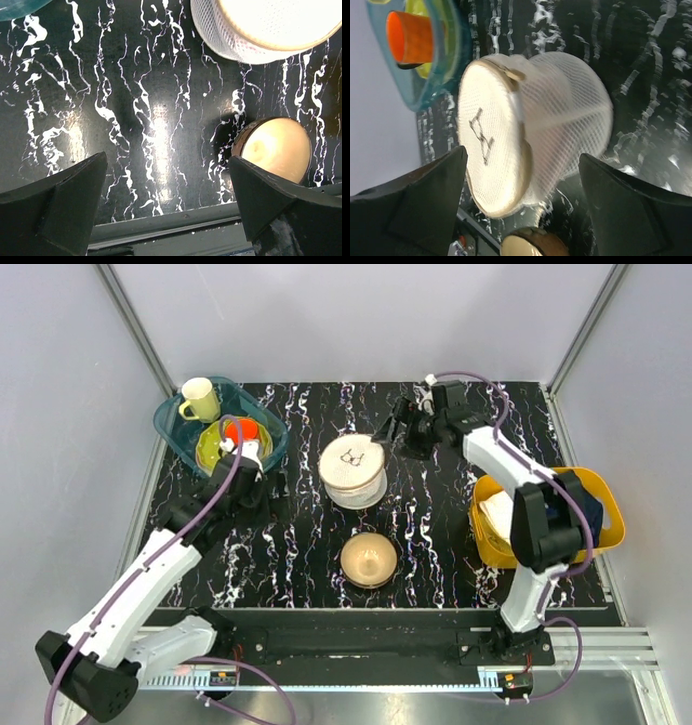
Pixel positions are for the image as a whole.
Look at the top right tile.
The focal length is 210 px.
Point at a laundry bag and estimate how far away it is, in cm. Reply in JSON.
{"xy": [563, 117], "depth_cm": 20.7}
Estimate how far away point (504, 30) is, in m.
0.33
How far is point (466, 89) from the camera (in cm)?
23.6
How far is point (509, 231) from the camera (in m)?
0.44
